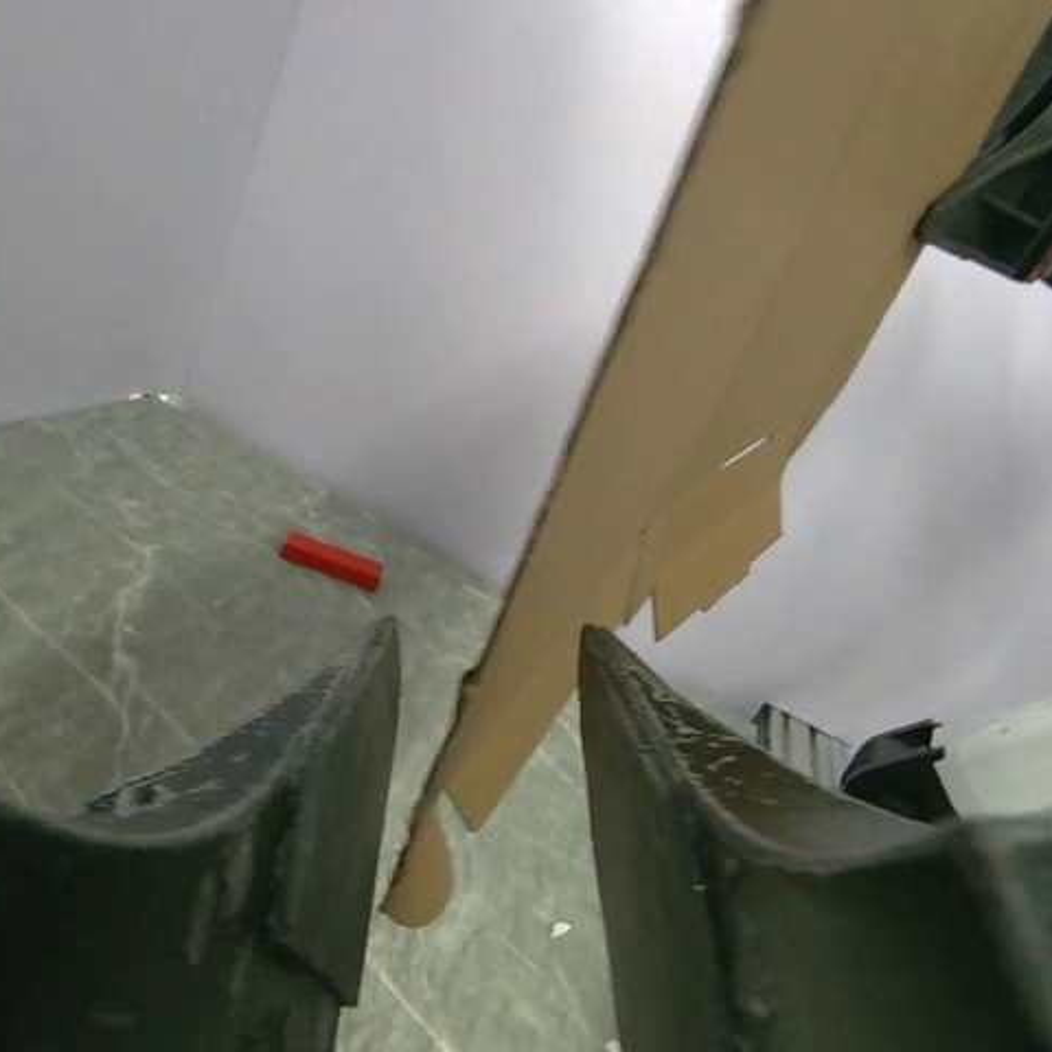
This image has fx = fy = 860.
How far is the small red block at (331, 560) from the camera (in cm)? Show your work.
Physical size ≈ 8.5 cm
Opposite edges: (285, 543), (380, 578)
Size in pixels = sqrt((380 - 285)^2 + (578 - 543)^2) = 101 px
Distance = focal length * physical size / size in pixels = 860 * 8.5 / 101 = 72.4 cm
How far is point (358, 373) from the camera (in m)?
0.893
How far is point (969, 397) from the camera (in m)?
0.730
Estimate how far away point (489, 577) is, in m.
0.877
